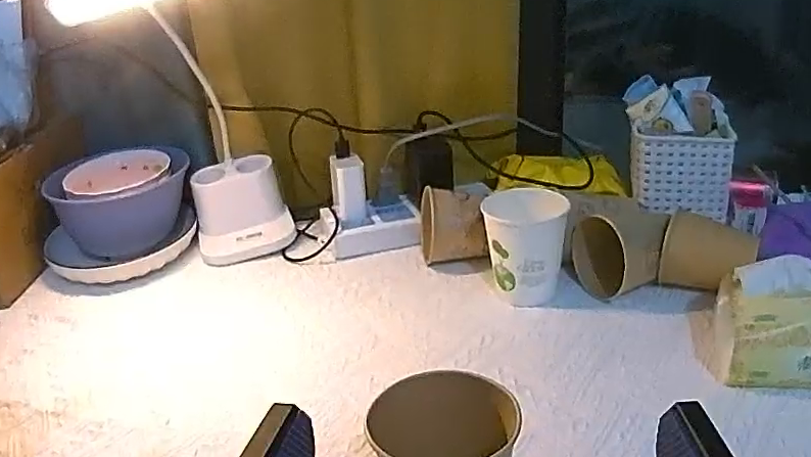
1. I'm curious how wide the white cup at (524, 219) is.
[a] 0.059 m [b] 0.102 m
a
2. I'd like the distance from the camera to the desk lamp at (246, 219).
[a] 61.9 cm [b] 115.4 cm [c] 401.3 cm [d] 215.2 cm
a
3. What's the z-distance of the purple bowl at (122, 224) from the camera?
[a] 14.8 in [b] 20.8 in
b
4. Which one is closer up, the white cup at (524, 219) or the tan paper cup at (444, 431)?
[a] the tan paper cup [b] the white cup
a
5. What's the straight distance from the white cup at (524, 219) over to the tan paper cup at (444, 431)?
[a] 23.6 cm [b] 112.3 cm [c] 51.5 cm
a
